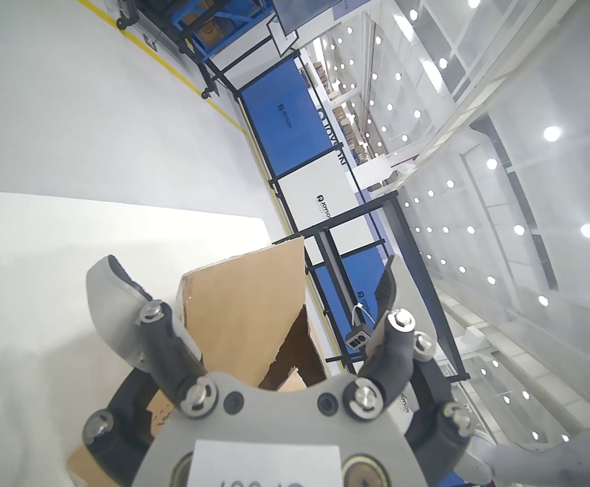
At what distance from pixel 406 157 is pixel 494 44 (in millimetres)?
2216

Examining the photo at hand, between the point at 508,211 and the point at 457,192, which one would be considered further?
the point at 457,192

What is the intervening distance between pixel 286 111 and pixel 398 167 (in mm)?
3085

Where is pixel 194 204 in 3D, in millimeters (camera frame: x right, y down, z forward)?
(-639, -312, 1609)

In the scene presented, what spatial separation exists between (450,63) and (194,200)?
190.02 inches

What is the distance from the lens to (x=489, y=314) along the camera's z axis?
494.7 centimetres

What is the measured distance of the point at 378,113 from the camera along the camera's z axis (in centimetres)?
534.1

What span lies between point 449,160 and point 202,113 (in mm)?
4962

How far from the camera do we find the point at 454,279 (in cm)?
549.9

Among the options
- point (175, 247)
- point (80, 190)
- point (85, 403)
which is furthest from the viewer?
point (80, 190)

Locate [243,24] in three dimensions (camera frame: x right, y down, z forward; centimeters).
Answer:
(-45.1, -259.2, 241.1)

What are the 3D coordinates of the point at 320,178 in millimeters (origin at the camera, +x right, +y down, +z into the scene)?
(534, -964, 3086)

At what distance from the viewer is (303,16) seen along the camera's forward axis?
6.862ft

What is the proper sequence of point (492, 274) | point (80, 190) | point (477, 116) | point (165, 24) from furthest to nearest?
point (492, 274), point (477, 116), point (165, 24), point (80, 190)

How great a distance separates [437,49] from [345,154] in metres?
2.80

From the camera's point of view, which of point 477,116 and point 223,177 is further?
point 477,116

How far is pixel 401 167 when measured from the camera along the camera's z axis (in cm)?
486.3

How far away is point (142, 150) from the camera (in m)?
1.31

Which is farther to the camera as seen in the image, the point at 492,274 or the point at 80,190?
the point at 492,274

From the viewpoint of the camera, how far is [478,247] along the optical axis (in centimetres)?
467.2

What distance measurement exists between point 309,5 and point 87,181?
8.459 ft

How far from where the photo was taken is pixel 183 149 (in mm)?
1709

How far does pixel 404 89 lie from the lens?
444.1 centimetres
